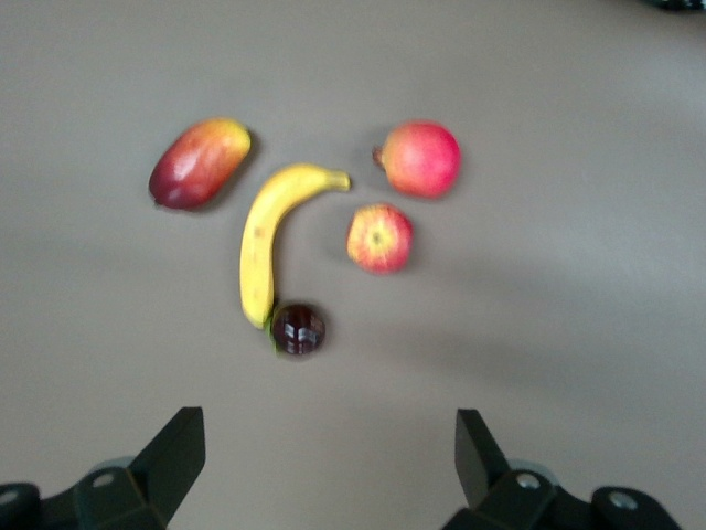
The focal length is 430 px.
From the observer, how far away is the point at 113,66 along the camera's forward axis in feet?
1.565

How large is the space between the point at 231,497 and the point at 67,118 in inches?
19.22

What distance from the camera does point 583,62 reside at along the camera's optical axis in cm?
44.9

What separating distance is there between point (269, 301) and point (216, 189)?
0.437 ft

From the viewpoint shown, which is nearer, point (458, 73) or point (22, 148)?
point (458, 73)

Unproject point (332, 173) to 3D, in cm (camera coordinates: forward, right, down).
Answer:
(45.3, -2.5, -10.1)

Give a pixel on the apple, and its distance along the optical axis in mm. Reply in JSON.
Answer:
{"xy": [380, 236], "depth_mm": 418}

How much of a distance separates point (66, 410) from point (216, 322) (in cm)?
22.5

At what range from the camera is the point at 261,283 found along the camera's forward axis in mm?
459

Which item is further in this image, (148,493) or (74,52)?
(74,52)

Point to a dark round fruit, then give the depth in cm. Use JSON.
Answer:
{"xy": [297, 328], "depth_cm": 44.5}

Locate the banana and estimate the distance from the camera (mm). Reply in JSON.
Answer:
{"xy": [267, 241], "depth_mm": 453}

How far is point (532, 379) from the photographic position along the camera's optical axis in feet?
1.597

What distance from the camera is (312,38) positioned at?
46.3 centimetres

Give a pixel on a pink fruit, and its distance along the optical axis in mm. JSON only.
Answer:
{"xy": [419, 158], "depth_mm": 402}

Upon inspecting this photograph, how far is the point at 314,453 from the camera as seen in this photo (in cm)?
51.2

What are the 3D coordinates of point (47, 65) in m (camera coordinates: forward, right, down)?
(0.481, -0.350, -0.231)

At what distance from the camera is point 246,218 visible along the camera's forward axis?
48.7cm

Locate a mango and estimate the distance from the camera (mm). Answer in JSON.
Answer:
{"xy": [198, 162], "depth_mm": 430}

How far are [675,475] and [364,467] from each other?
358 millimetres

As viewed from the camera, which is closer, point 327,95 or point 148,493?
point 148,493

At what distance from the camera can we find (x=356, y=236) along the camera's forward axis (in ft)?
1.379
